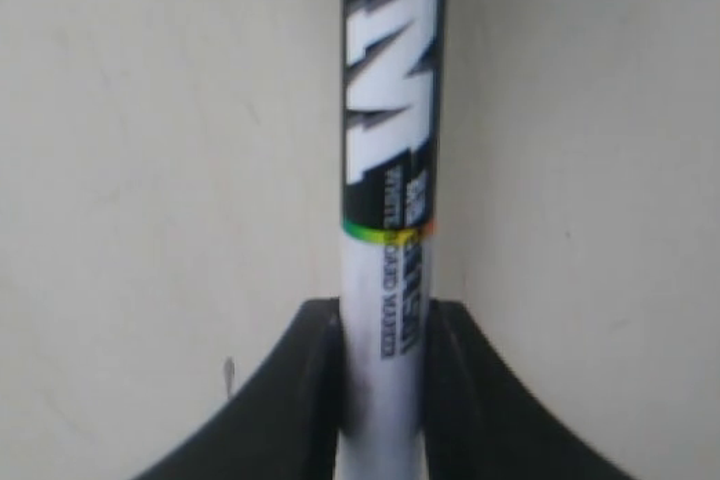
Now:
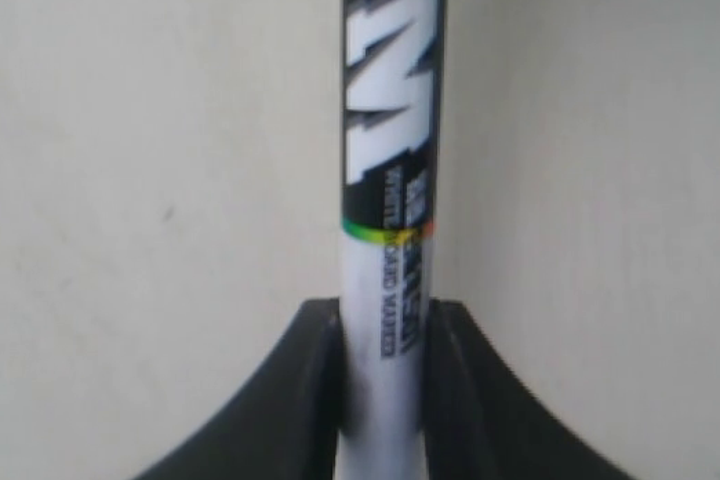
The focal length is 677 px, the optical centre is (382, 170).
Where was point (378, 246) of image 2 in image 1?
moved
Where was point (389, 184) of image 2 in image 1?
moved
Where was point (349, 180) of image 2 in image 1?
moved
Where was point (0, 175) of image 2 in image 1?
out of view
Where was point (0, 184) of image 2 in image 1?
out of view
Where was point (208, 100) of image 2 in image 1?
out of view
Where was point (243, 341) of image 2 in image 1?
[24, 98]
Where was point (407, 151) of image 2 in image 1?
moved
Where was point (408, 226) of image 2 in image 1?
moved
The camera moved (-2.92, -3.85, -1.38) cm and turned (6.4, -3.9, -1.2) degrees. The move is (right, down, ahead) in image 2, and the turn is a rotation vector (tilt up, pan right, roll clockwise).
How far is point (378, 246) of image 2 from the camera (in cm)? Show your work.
Match in image 1: it moved, so can't triangulate
Estimated depth ≈ 9.6 cm
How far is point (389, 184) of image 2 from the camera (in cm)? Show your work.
Match in image 1: it moved, so can't triangulate
Estimated depth ≈ 9.2 cm
